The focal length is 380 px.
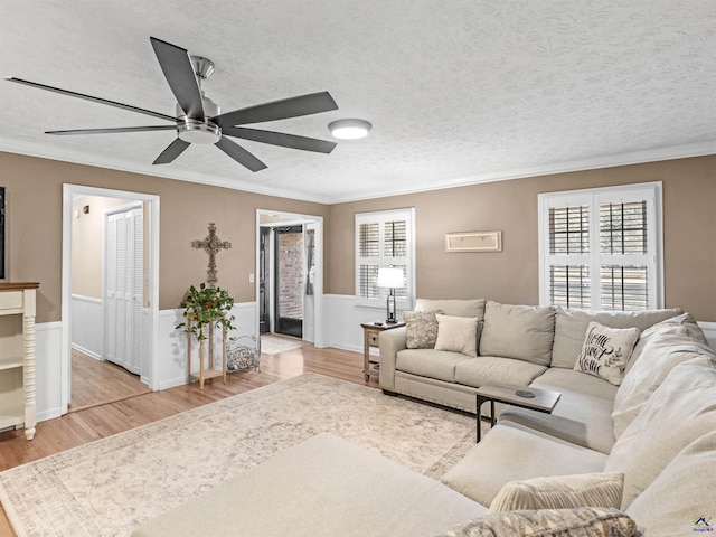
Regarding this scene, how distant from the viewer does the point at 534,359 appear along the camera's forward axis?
11.8 feet

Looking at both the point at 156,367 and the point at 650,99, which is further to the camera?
the point at 156,367

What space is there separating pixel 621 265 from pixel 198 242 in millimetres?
4689

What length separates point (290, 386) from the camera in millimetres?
4379

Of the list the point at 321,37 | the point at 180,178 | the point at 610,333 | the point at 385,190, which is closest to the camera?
the point at 321,37

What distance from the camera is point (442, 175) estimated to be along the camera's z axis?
4.71 metres

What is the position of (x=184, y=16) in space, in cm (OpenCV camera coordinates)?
(-76, -110, 167)

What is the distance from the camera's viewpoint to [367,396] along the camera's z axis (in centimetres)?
408

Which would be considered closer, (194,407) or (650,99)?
(650,99)

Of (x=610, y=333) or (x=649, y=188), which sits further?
(x=649, y=188)

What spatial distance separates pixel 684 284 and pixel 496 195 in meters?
2.02

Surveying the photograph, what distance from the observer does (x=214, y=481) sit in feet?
8.24

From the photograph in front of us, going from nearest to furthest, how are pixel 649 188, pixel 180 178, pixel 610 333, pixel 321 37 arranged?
pixel 321 37 → pixel 610 333 → pixel 649 188 → pixel 180 178

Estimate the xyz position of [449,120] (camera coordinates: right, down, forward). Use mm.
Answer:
(693, -1127, 2918)

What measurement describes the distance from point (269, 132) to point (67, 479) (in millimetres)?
2590

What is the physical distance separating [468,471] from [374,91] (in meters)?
2.18

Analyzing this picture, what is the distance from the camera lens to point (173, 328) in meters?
4.45

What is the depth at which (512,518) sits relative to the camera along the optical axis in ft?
2.56

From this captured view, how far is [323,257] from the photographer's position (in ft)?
20.9

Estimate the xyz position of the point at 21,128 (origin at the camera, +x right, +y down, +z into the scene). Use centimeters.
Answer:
(-265, -111, 303)

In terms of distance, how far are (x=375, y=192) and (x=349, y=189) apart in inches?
15.4

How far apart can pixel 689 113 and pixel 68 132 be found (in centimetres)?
413

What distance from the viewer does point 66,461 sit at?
108 inches
